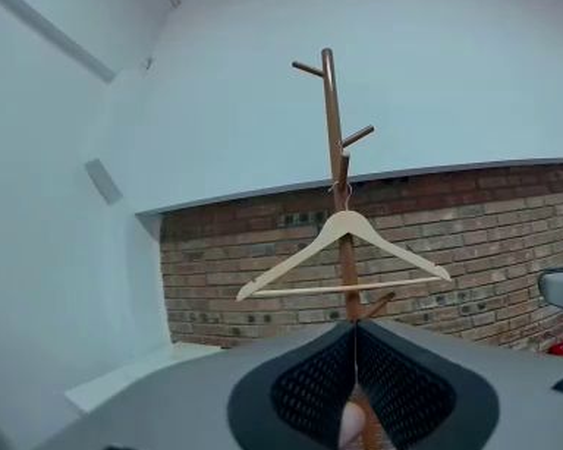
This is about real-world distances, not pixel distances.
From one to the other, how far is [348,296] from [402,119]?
66.8 centimetres

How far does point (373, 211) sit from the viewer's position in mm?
812

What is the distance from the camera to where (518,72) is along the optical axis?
49.1 centimetres

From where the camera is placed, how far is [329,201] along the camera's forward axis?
34.54 inches

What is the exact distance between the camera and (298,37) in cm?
85.0

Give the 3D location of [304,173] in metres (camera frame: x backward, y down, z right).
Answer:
(-0.781, -0.184, 0.077)

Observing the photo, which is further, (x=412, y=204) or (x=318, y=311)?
(x=318, y=311)

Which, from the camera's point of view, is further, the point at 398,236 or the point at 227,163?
the point at 227,163

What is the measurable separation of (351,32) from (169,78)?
37.98 inches

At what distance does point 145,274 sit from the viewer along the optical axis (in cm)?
106.4

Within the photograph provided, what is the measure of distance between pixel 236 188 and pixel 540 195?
1.325 meters

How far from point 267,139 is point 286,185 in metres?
0.202

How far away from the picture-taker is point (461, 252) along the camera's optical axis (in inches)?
26.47

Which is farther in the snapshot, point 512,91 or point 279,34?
point 279,34

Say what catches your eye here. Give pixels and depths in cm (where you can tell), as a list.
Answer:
- rack (330, 123): 47.2 cm
- hanger (342, 223)

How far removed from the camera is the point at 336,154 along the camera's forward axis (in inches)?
18.02

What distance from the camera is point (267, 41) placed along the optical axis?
0.900 m

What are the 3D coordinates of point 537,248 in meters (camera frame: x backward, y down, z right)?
(-0.536, 0.119, 1.061)
